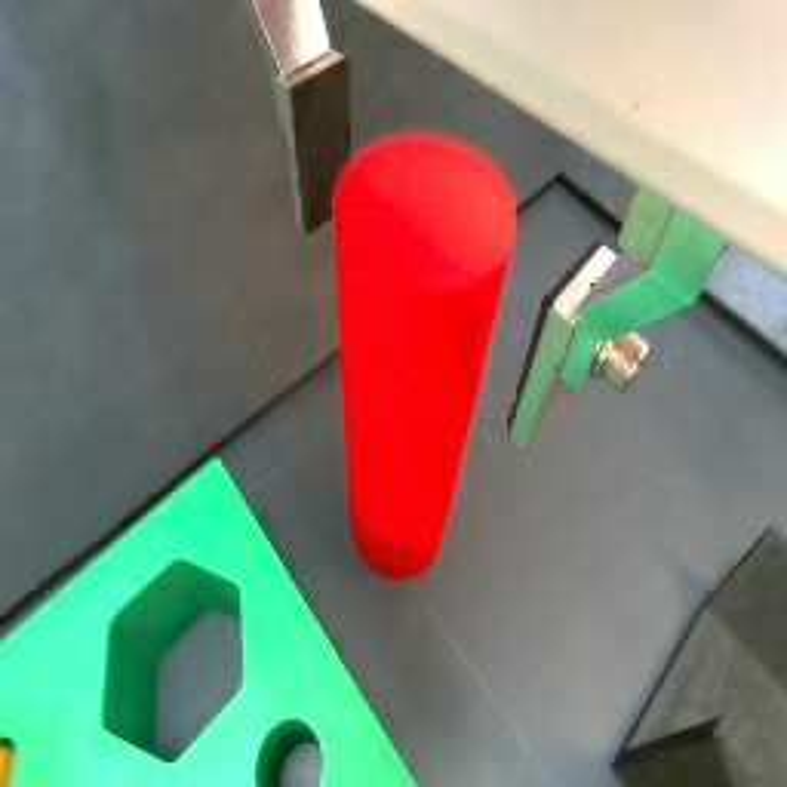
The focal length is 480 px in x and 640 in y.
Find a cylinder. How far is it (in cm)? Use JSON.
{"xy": [425, 225], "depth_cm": 12.5}
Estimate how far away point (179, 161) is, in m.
0.239
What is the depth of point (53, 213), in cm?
21.5
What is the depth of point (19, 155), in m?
0.208
